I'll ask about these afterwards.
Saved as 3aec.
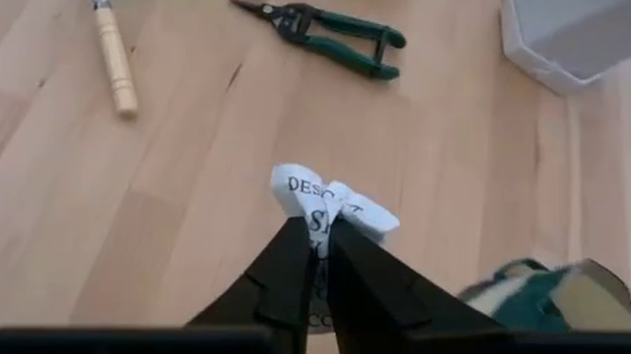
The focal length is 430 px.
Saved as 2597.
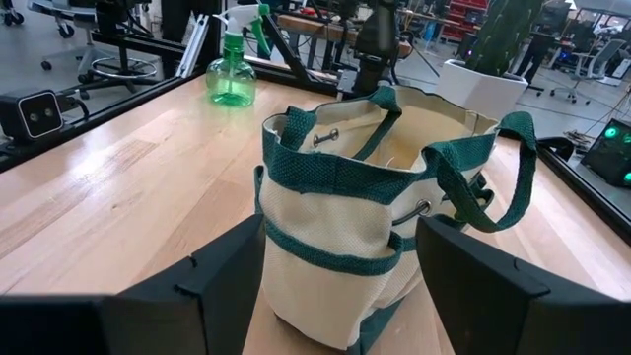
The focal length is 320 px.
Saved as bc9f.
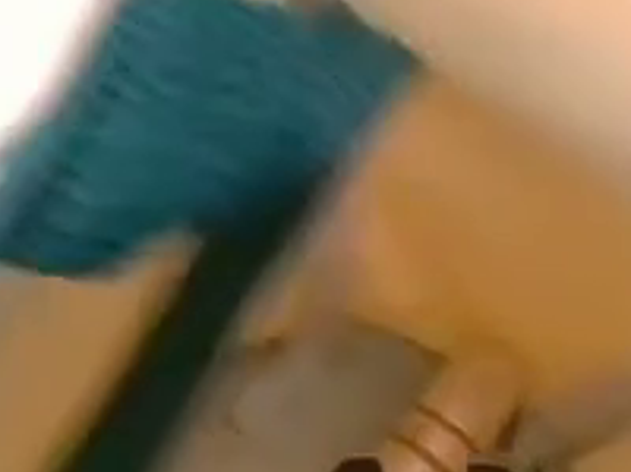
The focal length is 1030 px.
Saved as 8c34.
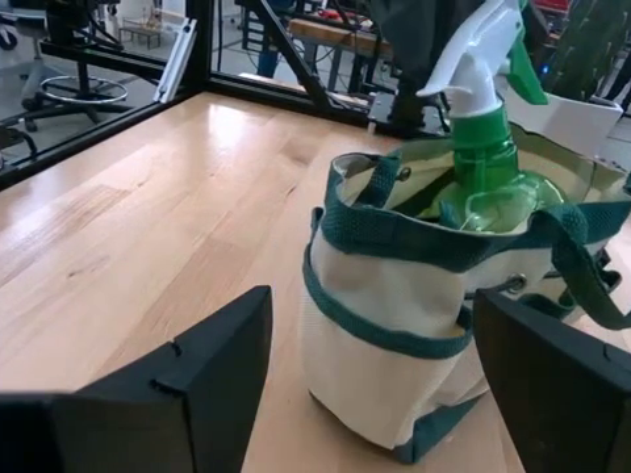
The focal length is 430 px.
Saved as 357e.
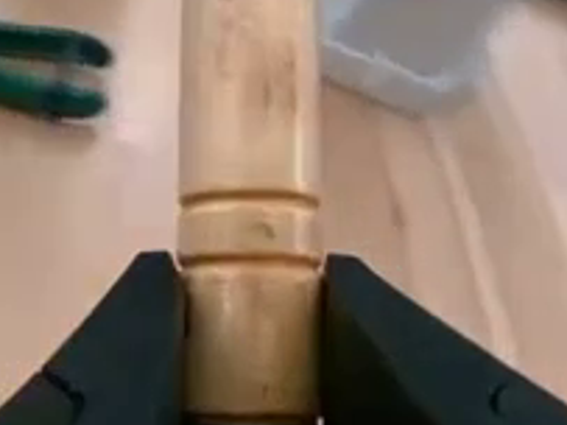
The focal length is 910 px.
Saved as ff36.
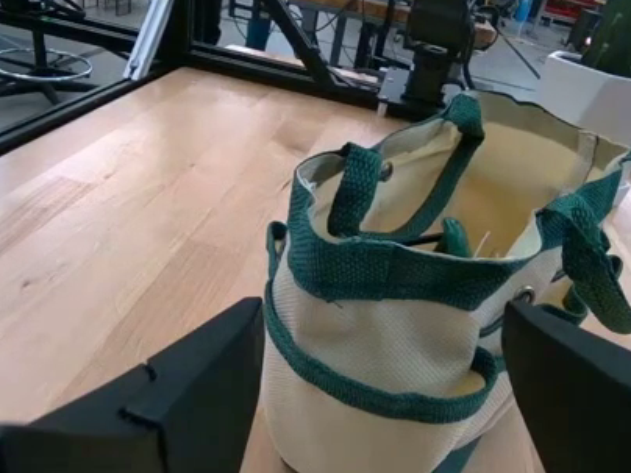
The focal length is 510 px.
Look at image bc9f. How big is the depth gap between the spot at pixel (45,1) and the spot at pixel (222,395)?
by 5.0 cm
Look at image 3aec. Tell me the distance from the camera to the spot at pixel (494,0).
Depth: 48.1 cm.
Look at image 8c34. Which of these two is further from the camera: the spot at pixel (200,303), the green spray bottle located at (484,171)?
The spot at pixel (200,303), I'd say.
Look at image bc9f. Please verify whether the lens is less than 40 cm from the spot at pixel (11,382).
Yes
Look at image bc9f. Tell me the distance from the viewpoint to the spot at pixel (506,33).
It's roughly 26.1 cm from the lens.
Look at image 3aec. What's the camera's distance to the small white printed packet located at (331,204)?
I'd say 10.8 cm.
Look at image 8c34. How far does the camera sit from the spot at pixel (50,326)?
Its depth is about 26.4 cm.
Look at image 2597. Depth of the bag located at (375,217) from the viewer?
It's 15.3 cm away.
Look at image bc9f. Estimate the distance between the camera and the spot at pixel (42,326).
Its depth is about 21.0 cm.
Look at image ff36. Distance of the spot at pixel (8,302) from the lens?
I'd estimate 29.1 cm.
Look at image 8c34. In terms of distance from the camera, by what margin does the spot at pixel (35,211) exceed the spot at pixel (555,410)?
The spot at pixel (35,211) is farther by 29.2 cm.
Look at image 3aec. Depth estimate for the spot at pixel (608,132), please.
Roughly 45.4 cm from the viewpoint.
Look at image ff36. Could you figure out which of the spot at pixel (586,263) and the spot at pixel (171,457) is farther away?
That would be the spot at pixel (586,263).
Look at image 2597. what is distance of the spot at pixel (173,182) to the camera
Close to 34.4 cm.
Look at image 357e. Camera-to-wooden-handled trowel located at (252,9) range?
I'd say 10.7 cm.
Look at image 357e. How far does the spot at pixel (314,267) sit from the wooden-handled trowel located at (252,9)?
They're about 3.1 cm apart.
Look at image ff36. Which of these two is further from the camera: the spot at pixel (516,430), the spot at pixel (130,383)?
Farther: the spot at pixel (516,430)
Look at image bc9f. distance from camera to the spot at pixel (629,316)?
Estimated at 17.4 cm.
